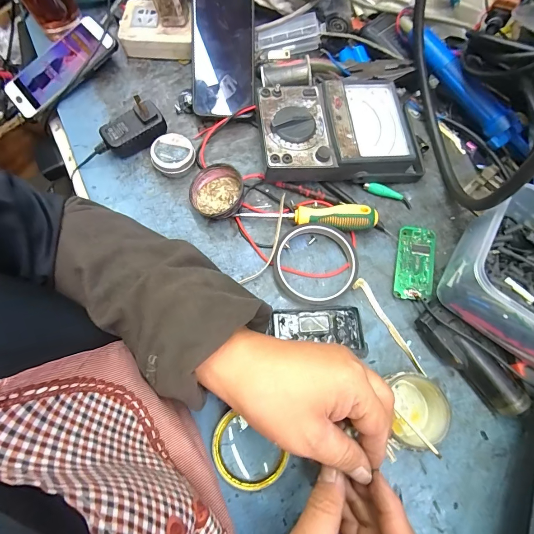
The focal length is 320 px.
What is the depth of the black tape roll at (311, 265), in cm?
34.0
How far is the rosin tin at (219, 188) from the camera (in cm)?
36.5
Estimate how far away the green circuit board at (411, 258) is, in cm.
34.5
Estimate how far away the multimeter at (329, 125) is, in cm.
37.2
